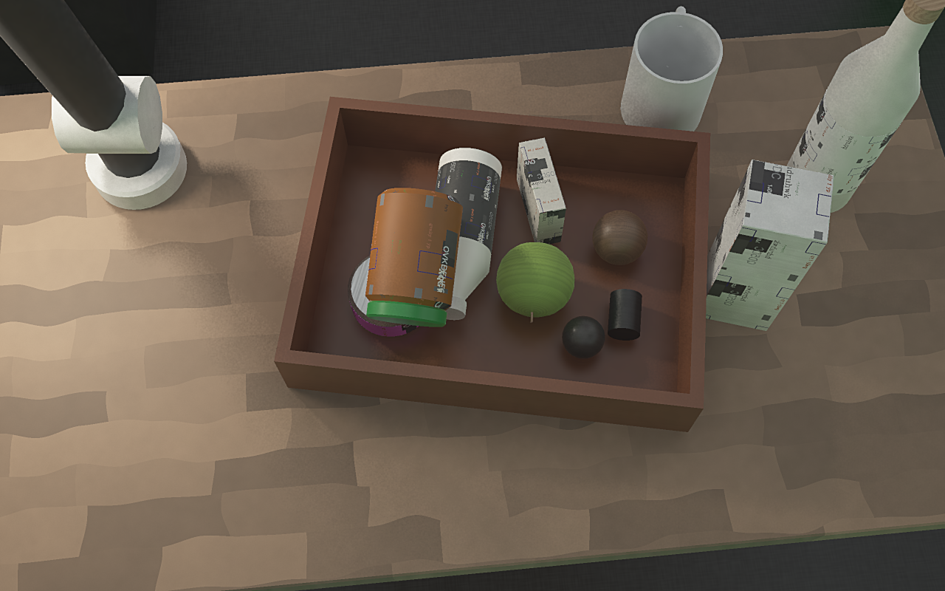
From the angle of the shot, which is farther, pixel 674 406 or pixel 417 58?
pixel 417 58

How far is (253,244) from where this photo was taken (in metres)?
1.079

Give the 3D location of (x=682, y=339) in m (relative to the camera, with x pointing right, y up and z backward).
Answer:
(0.209, -0.044, -1.004)

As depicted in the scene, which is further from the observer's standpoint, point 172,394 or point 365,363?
point 172,394

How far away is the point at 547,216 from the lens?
101.3cm

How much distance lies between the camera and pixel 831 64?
1.171 metres

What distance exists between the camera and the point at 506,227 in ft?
3.549

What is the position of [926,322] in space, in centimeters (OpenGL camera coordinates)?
(46.7, -2.8, -103.7)

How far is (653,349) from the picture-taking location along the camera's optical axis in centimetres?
102.4

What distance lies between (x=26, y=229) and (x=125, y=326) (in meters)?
0.168

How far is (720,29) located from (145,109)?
5.123 ft

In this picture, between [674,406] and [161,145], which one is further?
[161,145]

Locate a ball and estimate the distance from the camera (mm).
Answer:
(583, 337), 985 mm

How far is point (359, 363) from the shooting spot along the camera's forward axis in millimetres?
942

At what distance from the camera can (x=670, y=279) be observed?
1.056 m

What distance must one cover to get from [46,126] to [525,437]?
64.6cm

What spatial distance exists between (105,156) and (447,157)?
35.2 centimetres

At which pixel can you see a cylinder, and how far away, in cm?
[624, 315], 100.4 cm

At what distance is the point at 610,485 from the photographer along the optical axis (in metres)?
0.969
